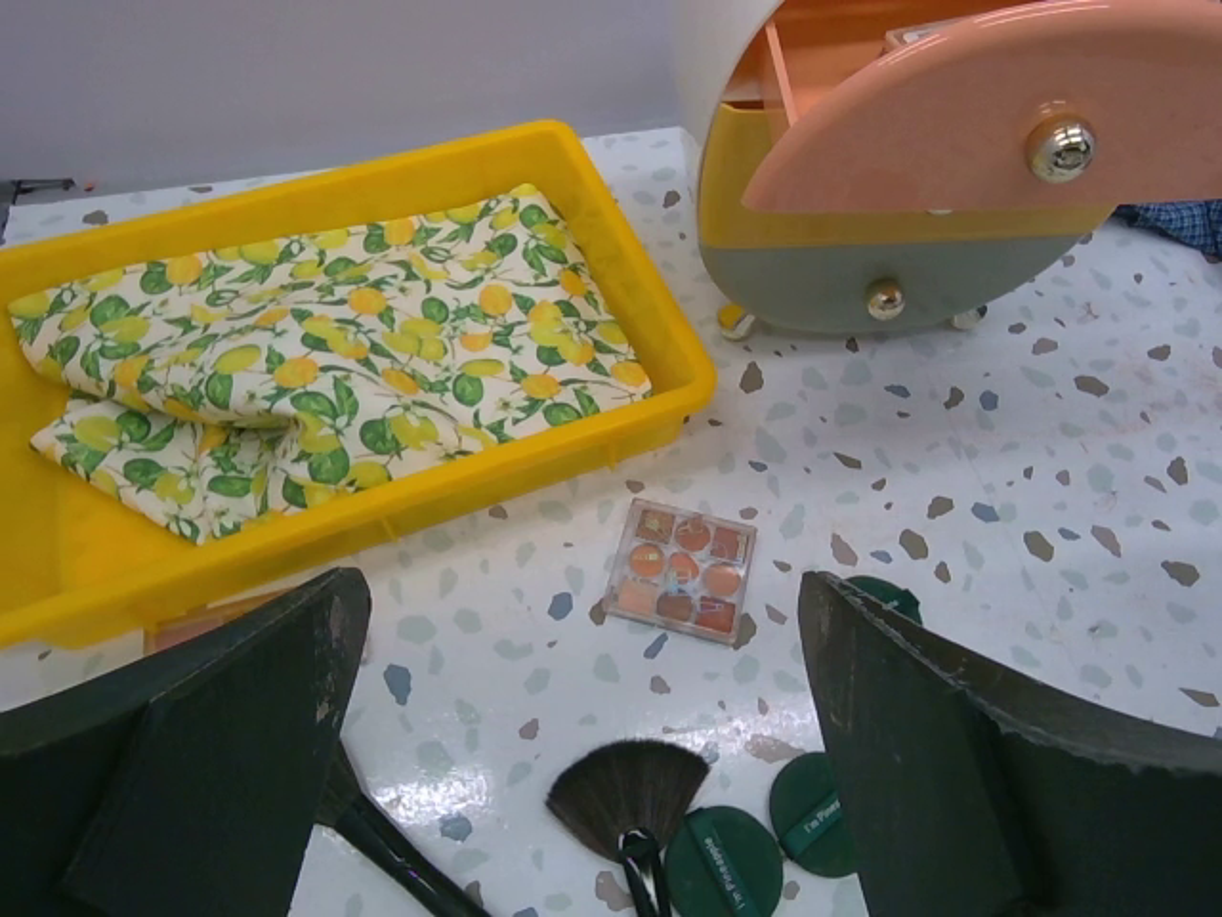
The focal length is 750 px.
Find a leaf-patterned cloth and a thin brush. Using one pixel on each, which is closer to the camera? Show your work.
Leaf-patterned cloth: pixel (273, 377), depth ≈ 37.3 cm
Thin brush: pixel (621, 801), depth ≈ 33.3 cm
Compare the depths: 33.3 < 37.3
Closer: thin brush
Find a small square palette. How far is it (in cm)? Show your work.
Location: (680, 568)
Edges: (618, 554), (746, 587)
Span in pixels = sqrt((746 - 618)^2 + (587 - 554)^2) = 132 px
True span ≈ 6.9 cm
Depth = focal length * true span / span in pixels = 750 * 6.9 / 132 = 39.2 cm
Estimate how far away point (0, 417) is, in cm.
39.9
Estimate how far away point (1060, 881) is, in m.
0.06
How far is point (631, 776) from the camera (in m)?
0.34
